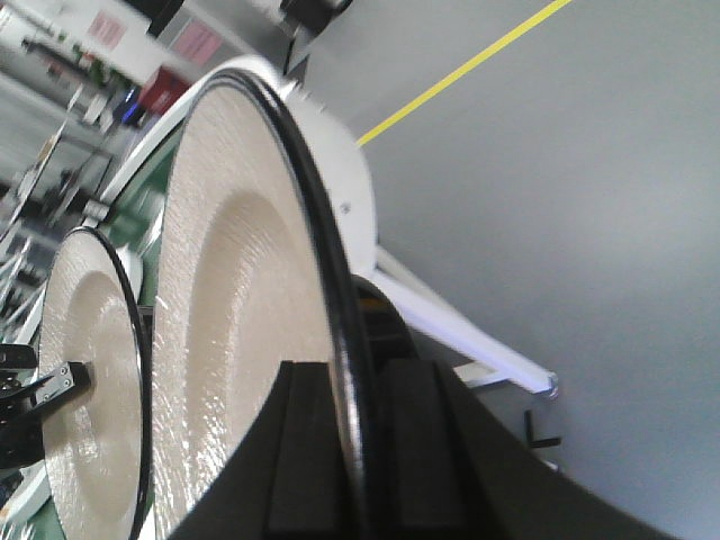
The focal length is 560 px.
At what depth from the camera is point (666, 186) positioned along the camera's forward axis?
1.264 m

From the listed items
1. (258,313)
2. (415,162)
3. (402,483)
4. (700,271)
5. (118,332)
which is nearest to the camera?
(402,483)

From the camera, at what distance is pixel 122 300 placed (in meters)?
0.359

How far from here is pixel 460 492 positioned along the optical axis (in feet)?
0.256

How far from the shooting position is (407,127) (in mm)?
2167

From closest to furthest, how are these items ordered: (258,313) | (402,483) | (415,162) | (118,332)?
(402,483) < (258,313) < (118,332) < (415,162)

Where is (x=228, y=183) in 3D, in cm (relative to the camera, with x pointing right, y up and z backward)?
(-4.5, 2.4, -19.1)

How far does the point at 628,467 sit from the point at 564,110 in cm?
94.4

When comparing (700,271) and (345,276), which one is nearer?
(345,276)

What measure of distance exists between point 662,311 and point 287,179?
1218 millimetres

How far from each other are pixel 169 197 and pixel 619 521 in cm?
20.7

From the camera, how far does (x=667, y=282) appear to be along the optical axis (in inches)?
46.61

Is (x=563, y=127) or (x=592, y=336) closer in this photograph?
(x=592, y=336)

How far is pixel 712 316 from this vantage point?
40.91 inches

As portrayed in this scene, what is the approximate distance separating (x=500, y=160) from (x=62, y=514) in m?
1.521

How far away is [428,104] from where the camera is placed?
2.134 meters

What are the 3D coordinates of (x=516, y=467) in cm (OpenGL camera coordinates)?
(2.2, -3.0, -7.7)

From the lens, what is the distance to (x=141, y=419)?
32.7cm

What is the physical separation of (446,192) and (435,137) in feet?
0.896

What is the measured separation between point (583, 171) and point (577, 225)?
152 millimetres

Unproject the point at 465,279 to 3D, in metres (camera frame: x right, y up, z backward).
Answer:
(0.309, -0.075, -1.617)

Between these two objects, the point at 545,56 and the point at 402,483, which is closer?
the point at 402,483

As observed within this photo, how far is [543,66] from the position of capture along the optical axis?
1.692m
